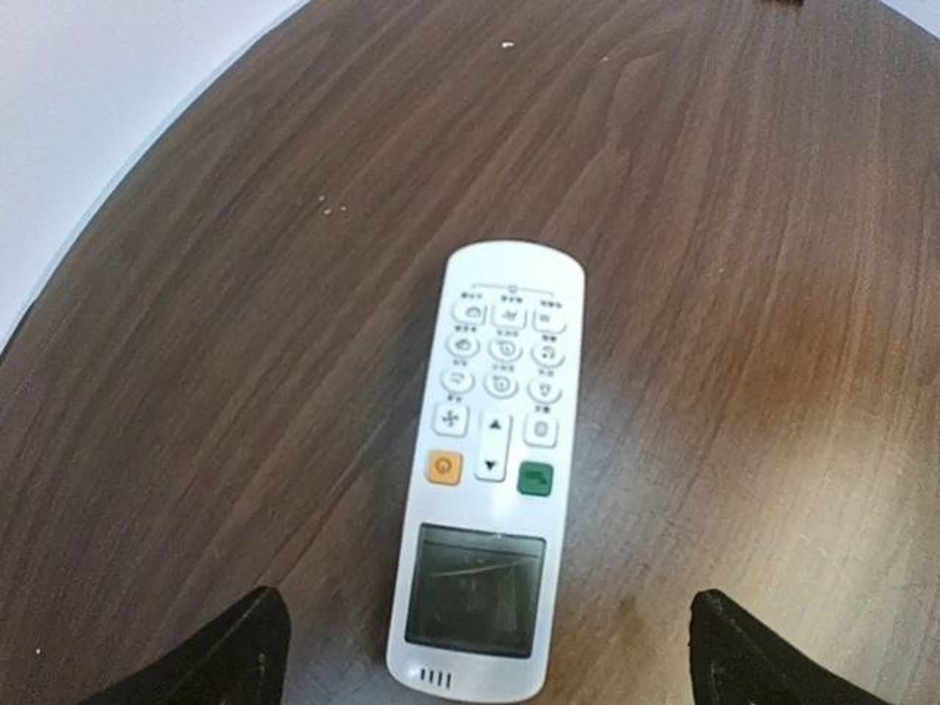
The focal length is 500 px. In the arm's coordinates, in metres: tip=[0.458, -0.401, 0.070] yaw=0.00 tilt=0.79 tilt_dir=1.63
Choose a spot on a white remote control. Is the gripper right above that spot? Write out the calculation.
White remote control: pixel (491, 469)
Spot straight below the gripper: (496, 604)
Error right in the picture ≈ -0.002 m
Error up in the picture ≈ 0.039 m
Picture right, in the arm's axes = (cos(yaw), sin(yaw)) = (cos(0.00), sin(0.00)) = (1.000, 0.000)
Picture up, in the arm's axes = (-sin(yaw), cos(yaw)) = (0.000, 1.000)
Move = error right × picture right + error up × picture up = -0.002 × (1.000, 0.000) + 0.039 × (0.000, 1.000) = (-0.002, 0.039) m
Goal = tip + move = (0.458, -0.401) + (-0.002, 0.039) = (0.456, -0.362) m
Distance to move = √((-0.002)² + 0.039²) = 0.039 m
Lined up (within 0.02 m)? 0.039 ≥ 0.02, so no
